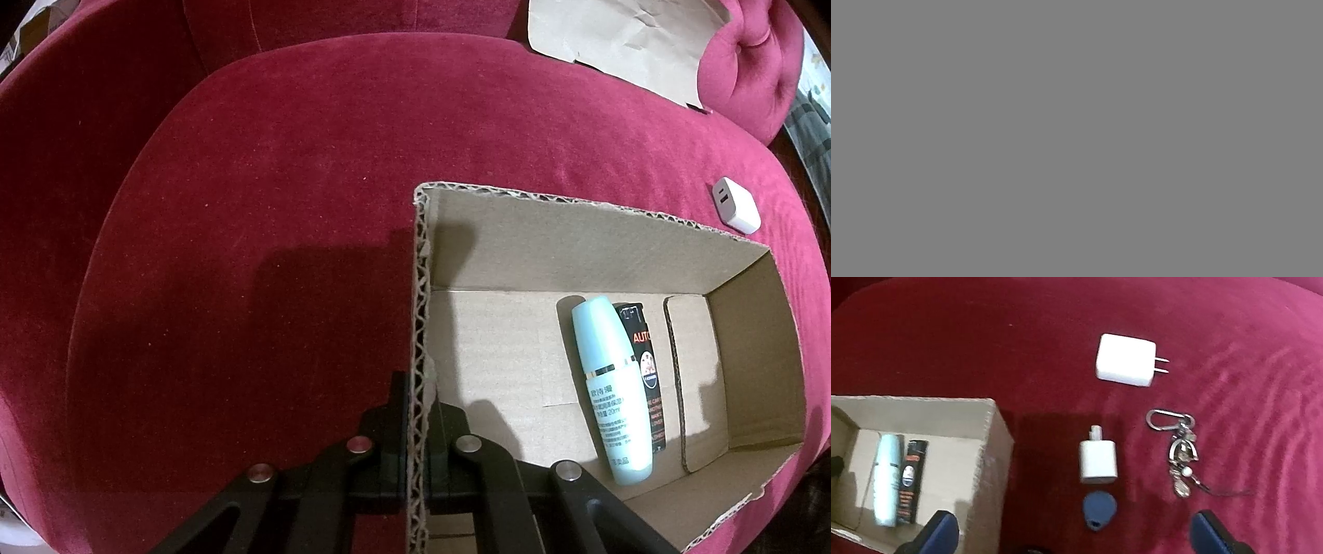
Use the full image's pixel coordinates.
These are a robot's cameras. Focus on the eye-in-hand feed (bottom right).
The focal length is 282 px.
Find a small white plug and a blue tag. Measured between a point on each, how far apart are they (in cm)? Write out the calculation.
Small white plug: at (1099, 462), depth ≈ 21.6 cm
Blue tag: at (1099, 510), depth ≈ 22.1 cm
Difference across the image ≈ 3.9 cm
Depth difference = 22.1 - 21.6 = 0.5 cm
Distance = √(difference across the image² + depth difference²) = √(3.9² + 0.5²) = 3.9 cm
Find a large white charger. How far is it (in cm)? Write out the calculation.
Location: (1126, 361)
Opposite edges: (1097, 355), (1156, 365)
Apparent size = √((1156 - 1097)² + (365 - 355)²) = 60 px
Physical size ≈ 5.5 cm
Depth = focal length × physical size / apparent size = 282 × 5.5 / 60 = 25.9 cm
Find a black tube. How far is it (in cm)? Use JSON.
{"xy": [910, 484], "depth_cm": 21.7}
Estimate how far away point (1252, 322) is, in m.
0.303
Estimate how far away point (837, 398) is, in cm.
19.5
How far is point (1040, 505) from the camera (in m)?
0.226
